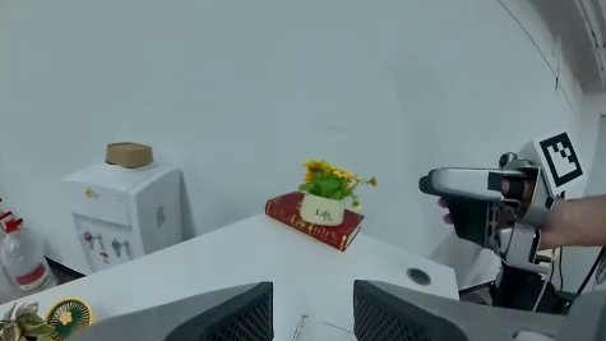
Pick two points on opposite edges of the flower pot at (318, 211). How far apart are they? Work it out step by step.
True size ≈ 11.5 cm
Opposite edges: (301, 207), (343, 214)
Size in the image = √((343 - 301)² + (214 - 207)²) = 43 px
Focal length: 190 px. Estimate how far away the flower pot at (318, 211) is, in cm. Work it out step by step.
Depth = focal length · true size / size in the image = 190 · 11.5 / 43 = 50.8 cm
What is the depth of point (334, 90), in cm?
67.8
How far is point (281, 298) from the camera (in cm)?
32.0
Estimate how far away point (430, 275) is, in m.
0.452
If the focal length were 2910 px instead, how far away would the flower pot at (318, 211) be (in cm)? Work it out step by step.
Depth = focal length · true size / size in the image = 2910 · 11.5 / 43 = 778.3 cm
